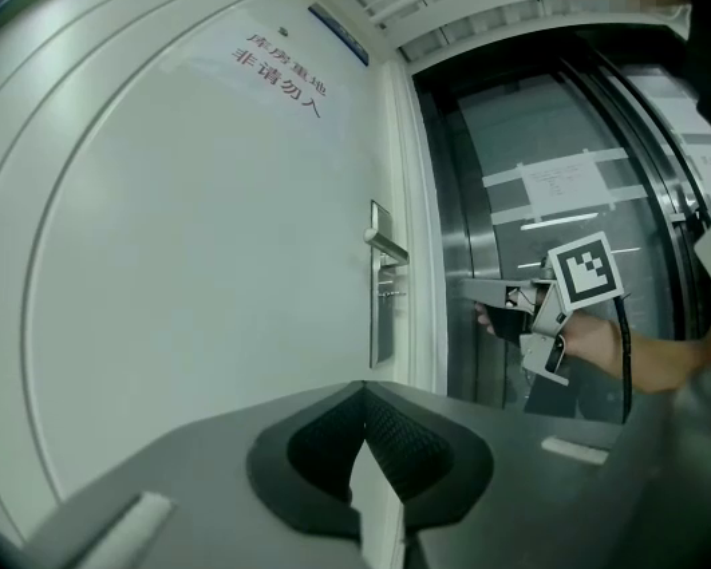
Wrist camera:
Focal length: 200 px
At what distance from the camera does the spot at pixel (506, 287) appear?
19 cm
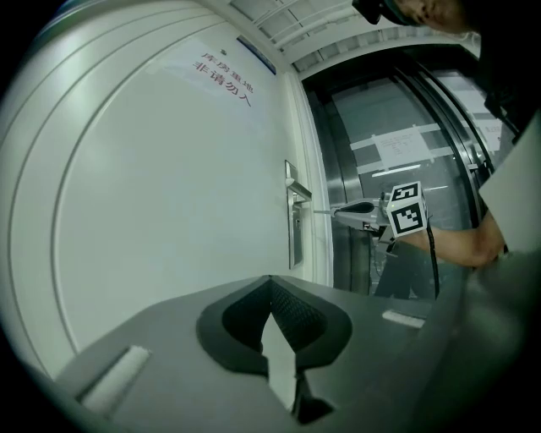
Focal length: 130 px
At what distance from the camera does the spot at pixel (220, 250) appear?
19 cm
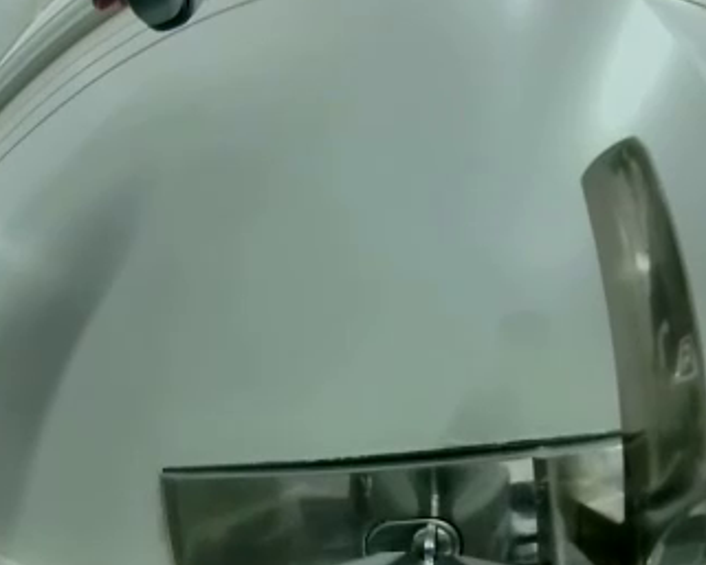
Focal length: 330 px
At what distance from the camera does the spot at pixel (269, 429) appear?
14 cm
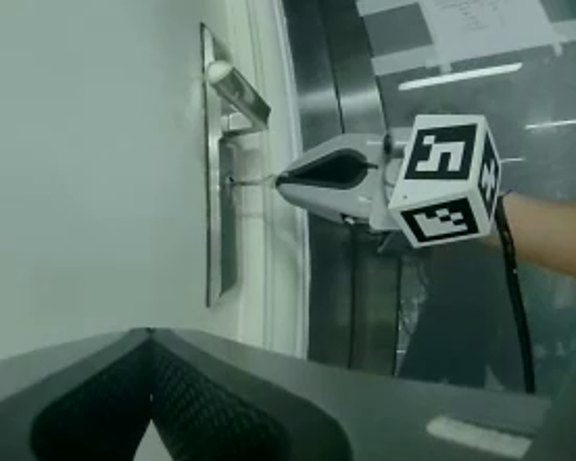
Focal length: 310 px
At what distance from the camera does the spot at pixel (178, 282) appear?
28 cm
